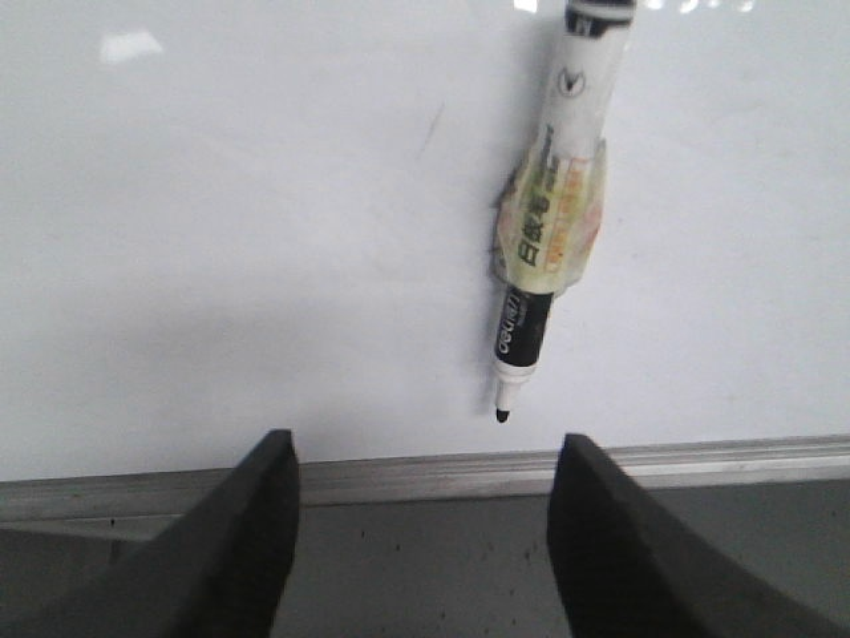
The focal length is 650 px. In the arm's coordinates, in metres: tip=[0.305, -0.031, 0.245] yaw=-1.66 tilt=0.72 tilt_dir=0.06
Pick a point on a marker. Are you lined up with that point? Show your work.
Marker: at (550, 215)
Where the gripper would land, going straight down: (459, 511)
Offset right in the picture ≈ 0.028 m
Offset up in the picture ≈ 0.070 m
Picture right, in the arm's axes = (cos(yaw), sin(yaw)) = (cos(-1.66), sin(-1.66)) = (-0.089, -0.996)
Picture up, in the arm's axes = (-sin(yaw), cos(yaw)) = (0.996, -0.089)
Move = offset right × picture right + offset up × picture up = 0.028 × (-0.089, -0.996) + 0.070 × (0.996, -0.089) = (0.067, -0.034) m
Target = tip + move = (0.305, -0.031) + (0.067, -0.034) = (0.372, -0.065) m
Length of the move = √(0.067² + (-0.034)²) = 0.075 m
Lined up (within 0.02 m)? 0.075 ≥ 0.02, so no
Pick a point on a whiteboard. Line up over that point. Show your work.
Whiteboard: at (249, 189)
Where the gripper would land, going straight down: (459, 511)
Offset right in the picture ≈ -0.060 m
Offset up in the picture ≈ 0.087 m
Picture right, in the arm's axes = (cos(yaw), sin(yaw)) = (cos(-1.66), sin(-1.66)) = (-0.089, -0.996)
Picture up, in the arm's axes = (-sin(yaw), cos(yaw)) = (0.996, -0.089)
Move = offset right × picture right + offset up × picture up = -0.060 × (-0.089, -0.996) + 0.087 × (0.996, -0.089) = (0.092, 0.052) m
Target = tip + move = (0.305, -0.031) + (0.092, 0.052) = (0.397, 0.021) m
Length of the move = √(0.092² + 0.052²) = 0.106 m
Lined up already (within 0.02 m)? 0.106 ≥ 0.02, so no
